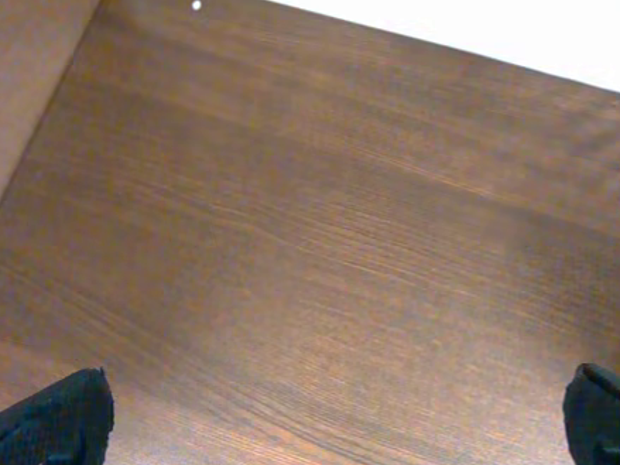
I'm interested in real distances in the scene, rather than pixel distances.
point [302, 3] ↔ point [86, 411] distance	49.5 centimeters.
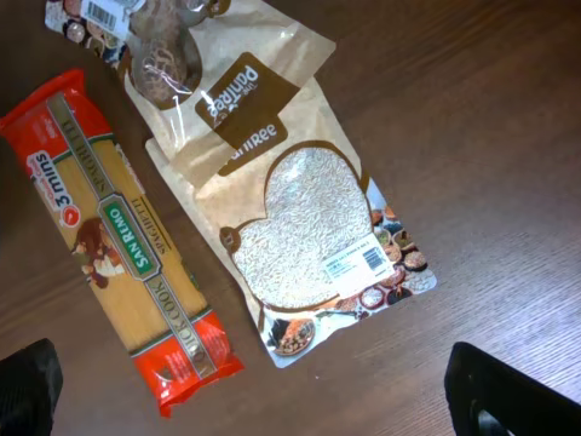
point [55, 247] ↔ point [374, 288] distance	30.2 centimeters.
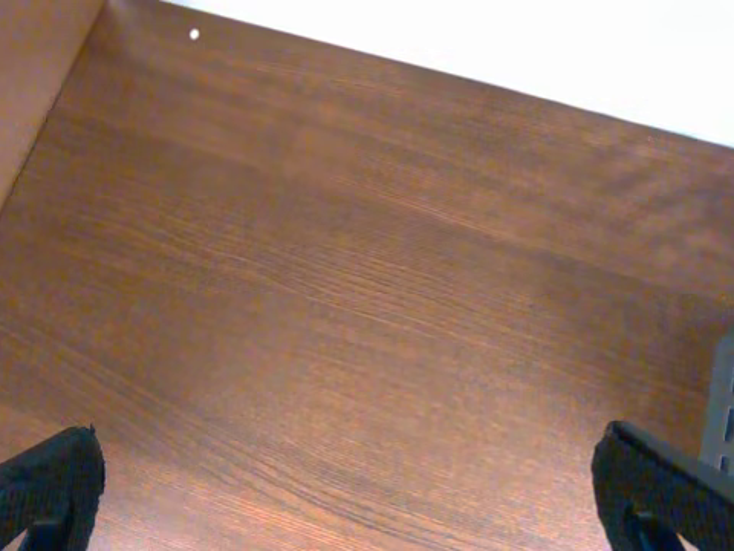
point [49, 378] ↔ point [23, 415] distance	3.7 centimeters.
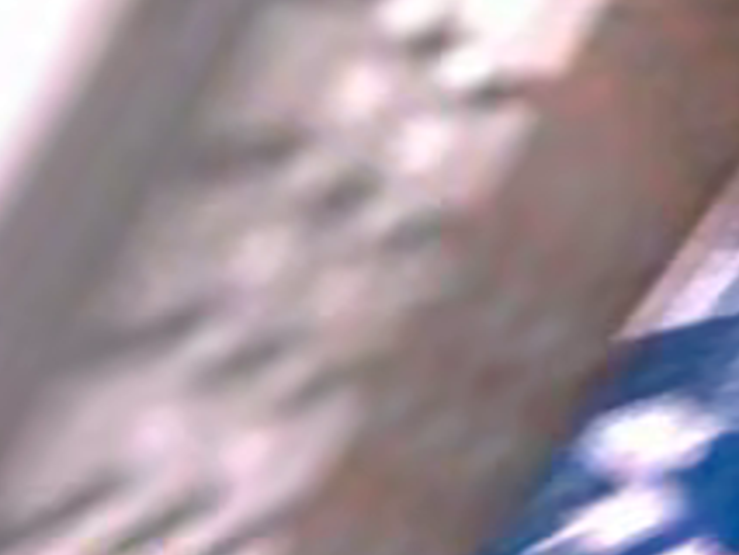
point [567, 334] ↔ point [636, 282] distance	3.1 centimeters.
